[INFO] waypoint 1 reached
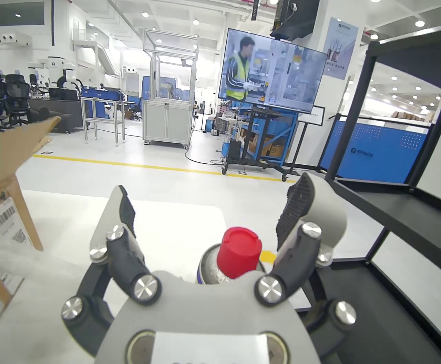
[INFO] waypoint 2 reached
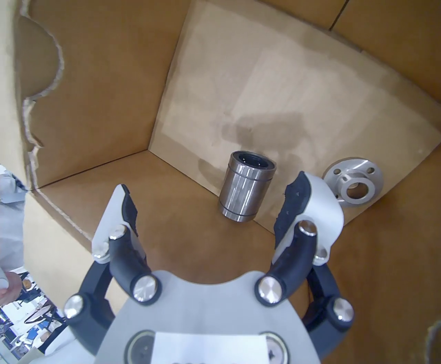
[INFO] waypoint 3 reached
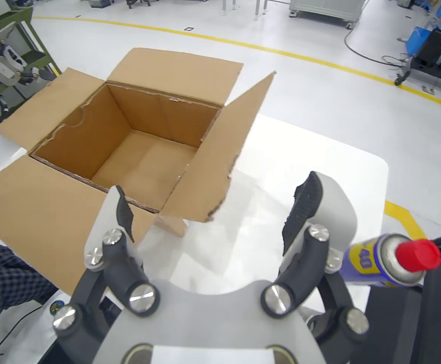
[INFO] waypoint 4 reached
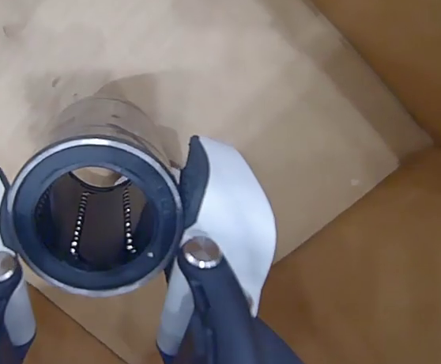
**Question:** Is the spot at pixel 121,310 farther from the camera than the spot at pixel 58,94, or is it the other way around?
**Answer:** the spot at pixel 121,310

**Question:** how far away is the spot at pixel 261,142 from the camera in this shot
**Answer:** 8.3in

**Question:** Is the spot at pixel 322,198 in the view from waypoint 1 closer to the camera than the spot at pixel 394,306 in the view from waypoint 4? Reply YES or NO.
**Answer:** YES

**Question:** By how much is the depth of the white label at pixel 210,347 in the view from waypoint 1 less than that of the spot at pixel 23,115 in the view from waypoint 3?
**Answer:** 11.6in

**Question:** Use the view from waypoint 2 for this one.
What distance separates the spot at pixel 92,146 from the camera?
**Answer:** 7.0in

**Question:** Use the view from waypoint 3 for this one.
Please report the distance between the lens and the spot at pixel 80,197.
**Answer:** 10.1in

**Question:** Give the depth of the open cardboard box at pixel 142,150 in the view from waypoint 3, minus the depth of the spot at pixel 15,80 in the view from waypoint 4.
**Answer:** 12.5in

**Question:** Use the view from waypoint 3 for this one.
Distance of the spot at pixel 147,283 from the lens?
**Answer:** 2.4in

